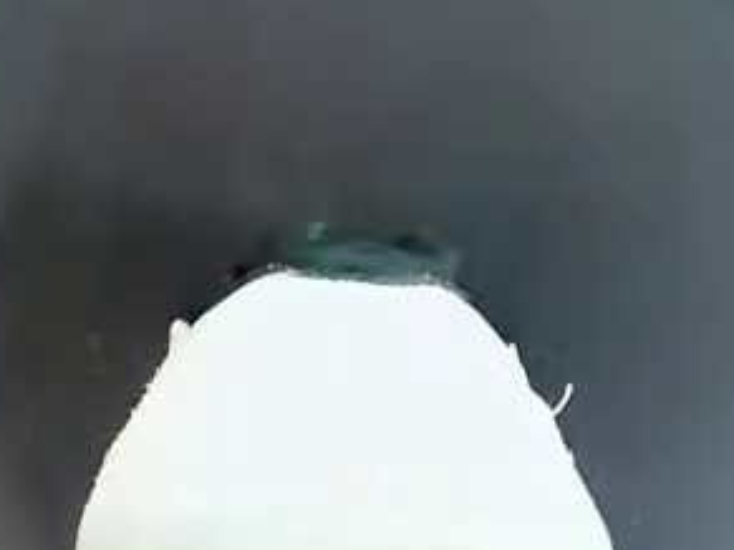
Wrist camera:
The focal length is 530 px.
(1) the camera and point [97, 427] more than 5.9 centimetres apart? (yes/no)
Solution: yes
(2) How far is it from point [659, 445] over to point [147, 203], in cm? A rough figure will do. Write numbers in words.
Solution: seventeen centimetres
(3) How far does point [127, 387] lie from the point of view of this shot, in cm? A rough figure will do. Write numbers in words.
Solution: fourteen centimetres
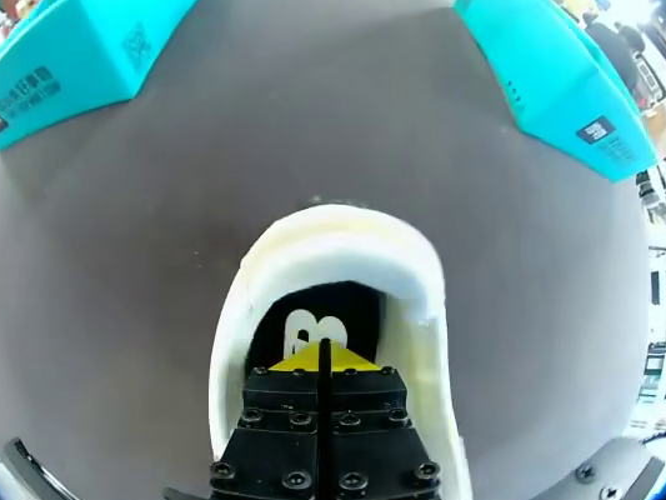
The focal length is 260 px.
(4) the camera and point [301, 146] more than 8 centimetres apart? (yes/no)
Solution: yes
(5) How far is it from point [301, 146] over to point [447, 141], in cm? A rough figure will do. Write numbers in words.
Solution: thirteen centimetres
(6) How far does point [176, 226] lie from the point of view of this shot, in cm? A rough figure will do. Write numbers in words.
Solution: sixteen centimetres
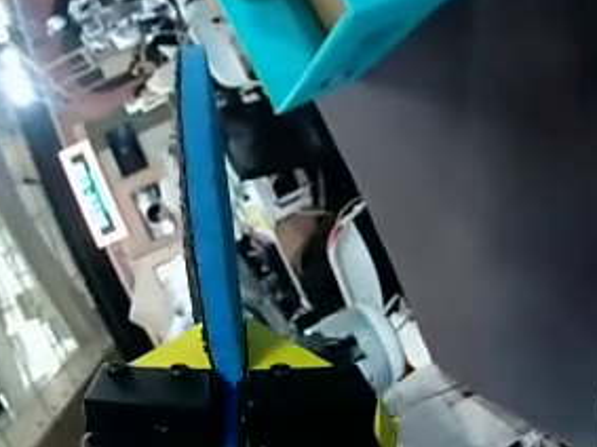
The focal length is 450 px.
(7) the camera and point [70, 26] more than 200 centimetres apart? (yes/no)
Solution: yes
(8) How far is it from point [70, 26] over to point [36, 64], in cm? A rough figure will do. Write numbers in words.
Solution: two hundred thirty-three centimetres
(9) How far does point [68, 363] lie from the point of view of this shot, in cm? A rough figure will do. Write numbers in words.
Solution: six hundred eighteen centimetres
